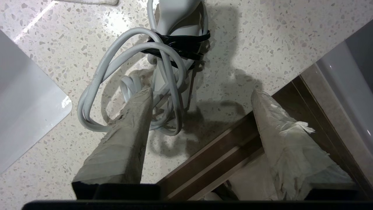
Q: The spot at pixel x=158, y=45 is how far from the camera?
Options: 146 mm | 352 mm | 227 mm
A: 146 mm
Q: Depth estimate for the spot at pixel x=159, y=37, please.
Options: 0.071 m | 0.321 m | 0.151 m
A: 0.151 m
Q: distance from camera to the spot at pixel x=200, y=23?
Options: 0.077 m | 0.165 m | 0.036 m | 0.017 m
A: 0.165 m
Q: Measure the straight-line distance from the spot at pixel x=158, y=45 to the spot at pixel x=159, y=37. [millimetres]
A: 10 mm
